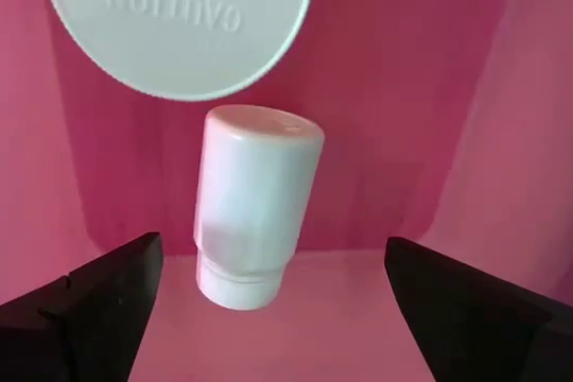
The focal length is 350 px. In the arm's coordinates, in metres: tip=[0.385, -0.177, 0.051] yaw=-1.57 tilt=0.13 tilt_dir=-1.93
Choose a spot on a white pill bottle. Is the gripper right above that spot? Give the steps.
White pill bottle: at (252, 202)
Where the gripper would land: (276, 244)
Offset right in the picture: about -0.008 m
Offset up in the picture: about 0.016 m
Picture right, in the arm's axes = (cos(yaw), sin(yaw)) = (cos(-1.57), sin(-1.57)) = (0.001, -1.000)
Picture up, in the arm's axes = (-sin(yaw), cos(yaw)) = (1.000, 0.001)
Move = offset right * picture right + offset up * picture up = -0.008 * (0.001, -1.000) + 0.016 * (1.000, 0.001) = (0.016, 0.008) m
Target = tip + move = (0.385, -0.177) + (0.016, 0.008) = (0.401, -0.169) m
Length of the move = sqrt(0.016^2 + 0.008^2) = 0.018 m
Lined up (within 0.02 m)? 0.018 < 0.02, so yes
